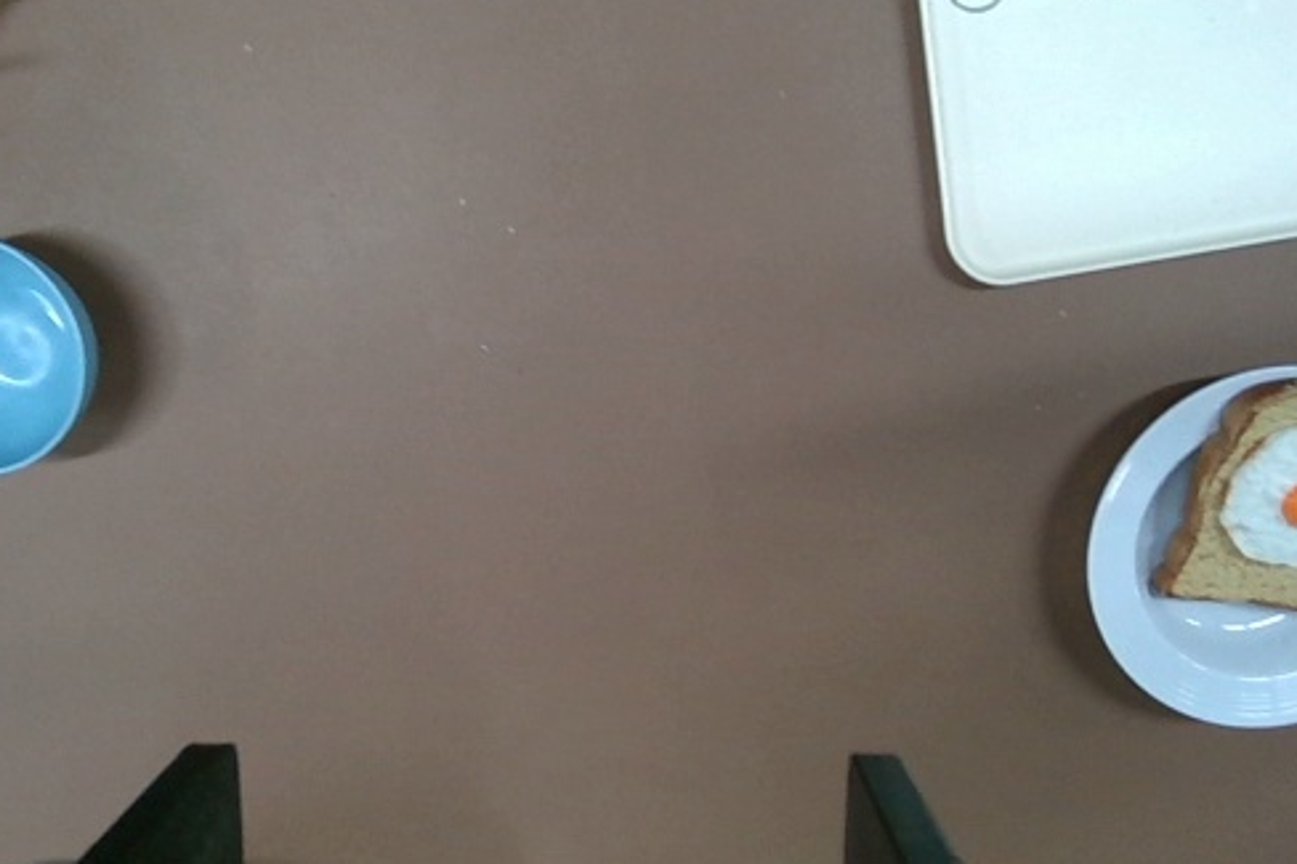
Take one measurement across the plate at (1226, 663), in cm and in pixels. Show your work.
True span ~ 22.0 cm
Opposite edges: (1270, 368), (1270, 727)
Span in pixels = 727 - 368 = 359 px
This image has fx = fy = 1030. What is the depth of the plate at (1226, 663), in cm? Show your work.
Depth = focal length * true span / span in pixels = 1030 * 22.0 / 359 = 63.1 cm
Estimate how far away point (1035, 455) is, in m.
0.625
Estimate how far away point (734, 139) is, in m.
0.593
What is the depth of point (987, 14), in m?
0.579
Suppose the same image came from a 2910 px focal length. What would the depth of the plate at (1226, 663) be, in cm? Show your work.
Depth = focal length * true span / span in pixels = 2910 * 22.0 / 359 = 178.3 cm
